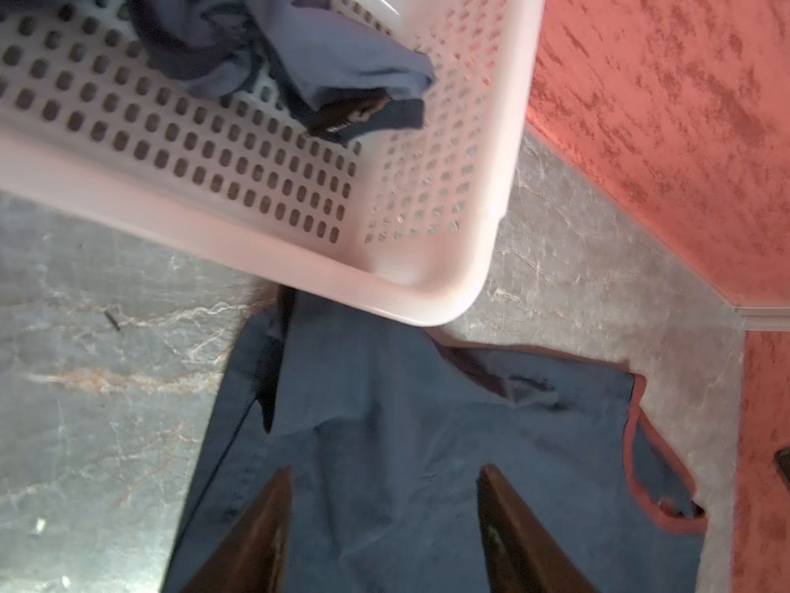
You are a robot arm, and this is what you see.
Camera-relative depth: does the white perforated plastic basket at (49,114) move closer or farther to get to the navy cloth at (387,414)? Farther.
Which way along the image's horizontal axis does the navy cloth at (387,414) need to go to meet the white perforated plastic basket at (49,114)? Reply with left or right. Left.
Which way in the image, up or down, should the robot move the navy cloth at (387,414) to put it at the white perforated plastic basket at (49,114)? Up.
